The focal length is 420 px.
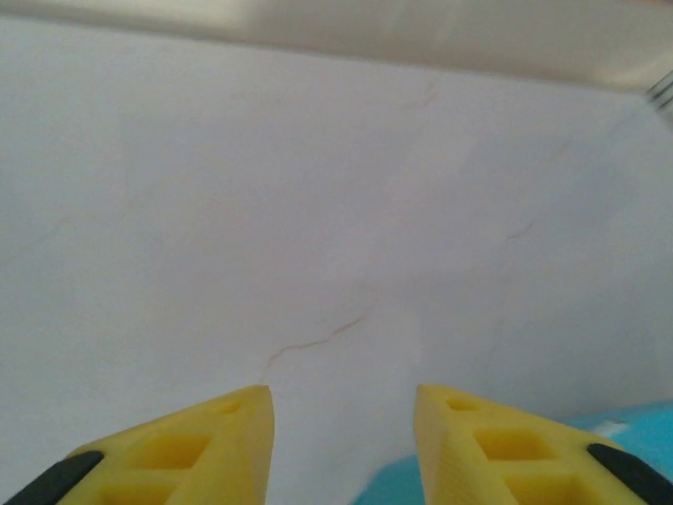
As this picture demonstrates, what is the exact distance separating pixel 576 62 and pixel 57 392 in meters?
0.686

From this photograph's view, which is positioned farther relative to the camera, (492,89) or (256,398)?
(492,89)

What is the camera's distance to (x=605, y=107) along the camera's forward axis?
1.956 feet

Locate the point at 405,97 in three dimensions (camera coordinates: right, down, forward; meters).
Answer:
(0.073, -0.164, 0.439)

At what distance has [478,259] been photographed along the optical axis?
14.21 inches

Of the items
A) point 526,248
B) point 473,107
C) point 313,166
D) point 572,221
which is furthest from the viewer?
point 473,107

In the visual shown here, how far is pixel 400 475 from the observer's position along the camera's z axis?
251mm

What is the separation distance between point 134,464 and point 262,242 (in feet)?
0.780

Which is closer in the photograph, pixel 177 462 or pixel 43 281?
pixel 177 462

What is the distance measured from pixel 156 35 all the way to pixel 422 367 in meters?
0.355

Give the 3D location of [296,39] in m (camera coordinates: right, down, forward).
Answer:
(-0.043, -0.220, 0.425)

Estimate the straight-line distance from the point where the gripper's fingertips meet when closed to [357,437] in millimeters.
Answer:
178

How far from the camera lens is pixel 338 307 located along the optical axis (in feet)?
0.956

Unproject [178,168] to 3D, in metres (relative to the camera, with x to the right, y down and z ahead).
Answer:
(-0.116, -0.061, 0.301)

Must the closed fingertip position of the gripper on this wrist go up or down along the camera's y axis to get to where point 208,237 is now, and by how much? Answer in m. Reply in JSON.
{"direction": "up", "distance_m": 0.045}

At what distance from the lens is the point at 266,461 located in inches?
3.45

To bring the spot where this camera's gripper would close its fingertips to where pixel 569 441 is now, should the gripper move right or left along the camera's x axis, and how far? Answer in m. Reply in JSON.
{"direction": "right", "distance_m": 0.035}

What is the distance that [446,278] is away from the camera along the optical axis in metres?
0.338

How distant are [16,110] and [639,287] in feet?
1.853

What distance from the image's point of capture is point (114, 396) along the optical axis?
220 millimetres

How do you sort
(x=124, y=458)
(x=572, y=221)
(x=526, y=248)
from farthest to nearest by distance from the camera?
(x=572, y=221) > (x=526, y=248) > (x=124, y=458)

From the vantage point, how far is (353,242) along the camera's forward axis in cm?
32.3

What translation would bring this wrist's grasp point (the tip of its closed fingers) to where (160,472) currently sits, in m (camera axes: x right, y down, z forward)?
(-0.027, -0.003, -0.034)

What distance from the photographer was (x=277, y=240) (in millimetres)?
301

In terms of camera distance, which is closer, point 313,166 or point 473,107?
point 313,166

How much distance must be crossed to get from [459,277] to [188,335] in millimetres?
215

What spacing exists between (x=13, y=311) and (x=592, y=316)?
1.440 ft
